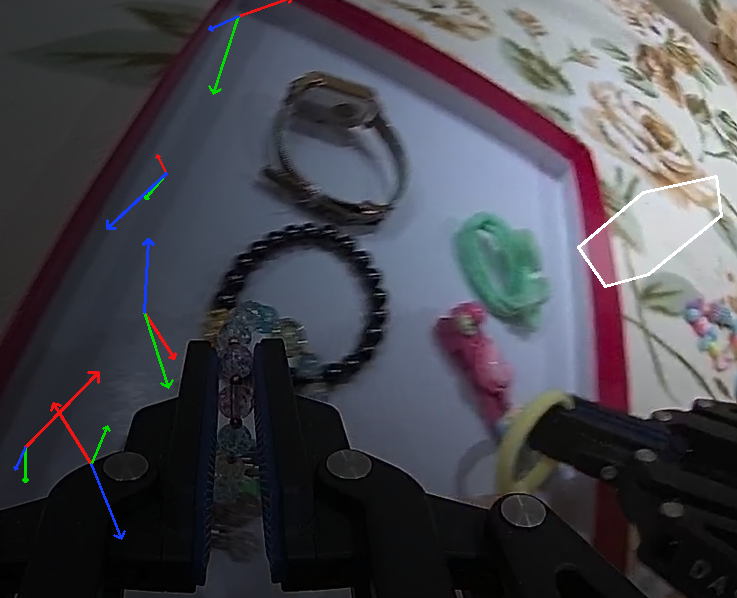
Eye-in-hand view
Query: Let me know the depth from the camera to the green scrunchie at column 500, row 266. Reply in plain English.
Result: The green scrunchie at column 500, row 266 sits about 0.240 m away.
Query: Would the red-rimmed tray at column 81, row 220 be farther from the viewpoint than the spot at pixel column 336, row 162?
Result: no
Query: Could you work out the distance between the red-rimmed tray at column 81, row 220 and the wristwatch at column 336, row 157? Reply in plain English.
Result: They're about 0.119 m apart.
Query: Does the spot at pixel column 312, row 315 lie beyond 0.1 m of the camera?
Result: yes
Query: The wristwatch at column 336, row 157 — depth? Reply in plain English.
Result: Estimated at 0.230 m.
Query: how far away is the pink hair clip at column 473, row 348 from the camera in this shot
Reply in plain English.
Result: 0.209 m.
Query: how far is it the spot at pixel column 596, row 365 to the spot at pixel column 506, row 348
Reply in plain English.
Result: About 0.047 m.
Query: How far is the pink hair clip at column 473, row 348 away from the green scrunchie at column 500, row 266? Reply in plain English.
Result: About 0.048 m apart.
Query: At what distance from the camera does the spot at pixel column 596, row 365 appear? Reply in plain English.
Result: 0.239 m or so.
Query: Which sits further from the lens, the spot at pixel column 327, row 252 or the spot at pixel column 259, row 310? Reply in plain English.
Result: The farther one is the spot at pixel column 327, row 252.
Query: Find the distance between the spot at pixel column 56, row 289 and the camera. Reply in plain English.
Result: I'd estimate 0.132 m.
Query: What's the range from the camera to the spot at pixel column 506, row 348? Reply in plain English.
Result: The depth is 0.231 m.
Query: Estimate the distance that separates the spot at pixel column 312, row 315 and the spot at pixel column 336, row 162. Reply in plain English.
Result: Best guess: 0.073 m.
